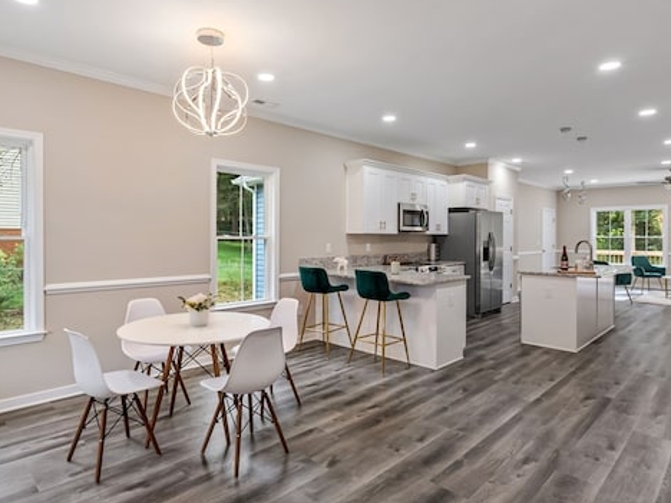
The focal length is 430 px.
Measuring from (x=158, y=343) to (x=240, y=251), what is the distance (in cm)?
245

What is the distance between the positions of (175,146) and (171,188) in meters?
0.41

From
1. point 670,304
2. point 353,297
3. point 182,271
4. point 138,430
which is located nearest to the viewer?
point 138,430

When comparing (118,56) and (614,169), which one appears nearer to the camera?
(118,56)

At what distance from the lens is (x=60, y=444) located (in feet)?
9.07

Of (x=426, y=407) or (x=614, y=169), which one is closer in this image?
(x=426, y=407)

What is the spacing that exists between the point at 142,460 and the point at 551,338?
459 centimetres

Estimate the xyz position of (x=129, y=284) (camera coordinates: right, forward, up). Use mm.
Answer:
(-1843, 3853, -292)

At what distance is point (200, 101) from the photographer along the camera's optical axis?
2792 millimetres

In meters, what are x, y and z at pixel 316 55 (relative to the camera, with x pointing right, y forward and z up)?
(-0.15, 3.35, 1.54)

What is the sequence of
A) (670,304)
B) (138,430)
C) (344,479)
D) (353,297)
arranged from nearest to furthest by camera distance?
1. (344,479)
2. (138,430)
3. (353,297)
4. (670,304)

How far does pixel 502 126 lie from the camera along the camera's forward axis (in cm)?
547

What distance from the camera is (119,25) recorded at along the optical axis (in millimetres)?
2837

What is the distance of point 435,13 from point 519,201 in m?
8.54

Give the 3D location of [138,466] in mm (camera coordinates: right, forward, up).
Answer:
(-1144, 2526, -1245)

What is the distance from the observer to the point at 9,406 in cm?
326

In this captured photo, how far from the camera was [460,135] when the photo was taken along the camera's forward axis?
19.5 ft

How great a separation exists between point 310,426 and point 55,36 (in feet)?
10.8

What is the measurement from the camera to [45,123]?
336cm

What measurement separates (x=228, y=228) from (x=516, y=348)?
3.65 metres

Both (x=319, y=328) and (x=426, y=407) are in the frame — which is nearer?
(x=426, y=407)

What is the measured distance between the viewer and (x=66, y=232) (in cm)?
348

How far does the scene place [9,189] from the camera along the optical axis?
3329 millimetres
